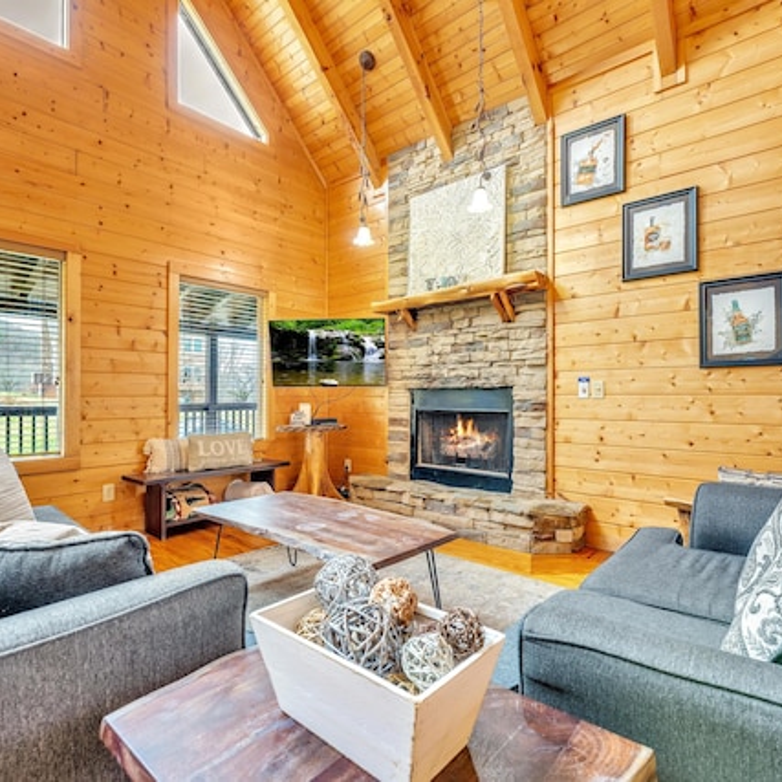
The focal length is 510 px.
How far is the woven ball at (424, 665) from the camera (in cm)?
69.2
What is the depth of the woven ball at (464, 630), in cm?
74.0
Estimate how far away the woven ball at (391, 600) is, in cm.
81.8
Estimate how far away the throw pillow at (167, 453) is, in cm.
381.8
